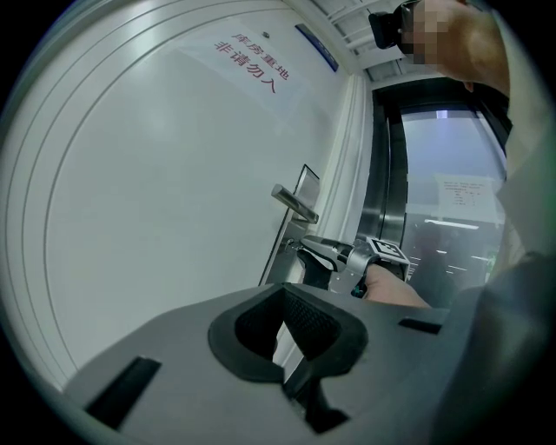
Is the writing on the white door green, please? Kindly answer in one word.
No

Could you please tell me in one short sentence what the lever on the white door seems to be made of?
It seems to be made of metal.

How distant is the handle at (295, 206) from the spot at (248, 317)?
18.8 cm

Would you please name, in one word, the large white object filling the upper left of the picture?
Door

